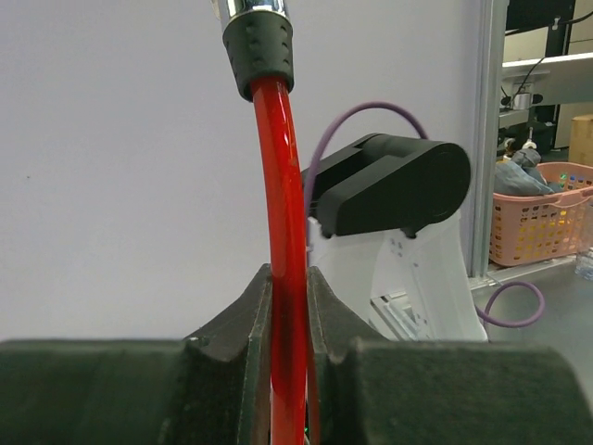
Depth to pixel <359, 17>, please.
From the lens, pixel <359, 17> is about 56.1 centimeters away.
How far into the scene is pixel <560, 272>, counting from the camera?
In camera coordinates, pixel <560, 272> has a depth of 76.5 centimeters.
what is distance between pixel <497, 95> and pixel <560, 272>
In the real scene, pixel <497, 95> and pixel <560, 272> are separated by 40.9 centimeters, point to point.
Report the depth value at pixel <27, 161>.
The camera is separated from pixel <27, 161> by 52.2 centimeters.
